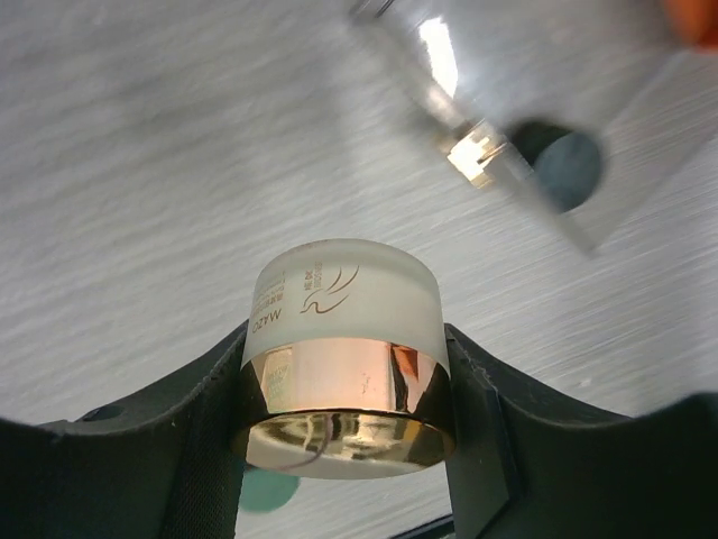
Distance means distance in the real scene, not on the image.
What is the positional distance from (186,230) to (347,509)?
0.273 m

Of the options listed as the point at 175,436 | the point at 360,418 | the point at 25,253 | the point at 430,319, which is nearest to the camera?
the point at 175,436

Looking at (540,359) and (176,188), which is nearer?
(176,188)

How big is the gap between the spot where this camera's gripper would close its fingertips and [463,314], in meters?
0.177

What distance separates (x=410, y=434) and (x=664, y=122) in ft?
0.939

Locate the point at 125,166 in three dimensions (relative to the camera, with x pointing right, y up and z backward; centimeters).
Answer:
(-11.9, 5.3, -22.1)

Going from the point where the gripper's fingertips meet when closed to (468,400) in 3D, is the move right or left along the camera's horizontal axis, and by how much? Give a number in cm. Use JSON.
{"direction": "right", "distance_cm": 2.7}

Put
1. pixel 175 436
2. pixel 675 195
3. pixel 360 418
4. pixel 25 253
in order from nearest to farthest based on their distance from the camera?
pixel 175 436 → pixel 360 418 → pixel 25 253 → pixel 675 195

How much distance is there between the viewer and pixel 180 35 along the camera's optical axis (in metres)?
0.202

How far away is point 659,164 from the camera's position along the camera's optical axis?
11.40 inches

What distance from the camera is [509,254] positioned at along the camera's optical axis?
29.5 cm

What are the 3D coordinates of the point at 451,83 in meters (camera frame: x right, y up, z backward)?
(0.050, 0.102, -0.238)

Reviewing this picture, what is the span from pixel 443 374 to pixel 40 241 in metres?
0.226

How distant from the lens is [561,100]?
0.256 m

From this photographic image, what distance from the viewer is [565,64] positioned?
0.247m

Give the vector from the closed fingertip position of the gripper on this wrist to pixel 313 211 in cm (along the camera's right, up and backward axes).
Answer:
(-2.3, 5.3, -10.3)

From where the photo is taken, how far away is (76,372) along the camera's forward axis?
0.264 m

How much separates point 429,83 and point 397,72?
0.061 feet

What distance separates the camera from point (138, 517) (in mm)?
62

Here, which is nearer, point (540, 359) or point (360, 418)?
point (360, 418)

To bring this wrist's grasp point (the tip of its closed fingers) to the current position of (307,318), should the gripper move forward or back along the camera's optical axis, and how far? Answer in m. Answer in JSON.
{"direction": "back", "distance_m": 0.044}

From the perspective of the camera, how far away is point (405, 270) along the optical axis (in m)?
0.122

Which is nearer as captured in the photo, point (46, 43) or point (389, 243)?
point (46, 43)

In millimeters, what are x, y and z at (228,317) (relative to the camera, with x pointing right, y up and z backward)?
(-81, -28, -270)

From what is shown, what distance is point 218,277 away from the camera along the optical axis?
0.257 meters

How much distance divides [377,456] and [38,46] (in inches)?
8.73

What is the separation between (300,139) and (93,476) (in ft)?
0.675
